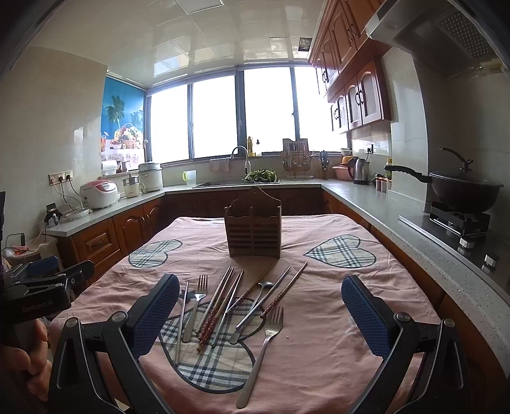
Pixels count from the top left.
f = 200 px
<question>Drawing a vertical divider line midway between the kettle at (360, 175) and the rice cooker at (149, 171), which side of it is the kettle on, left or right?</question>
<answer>Right</answer>
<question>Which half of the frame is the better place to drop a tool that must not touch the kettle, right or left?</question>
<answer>Left</answer>
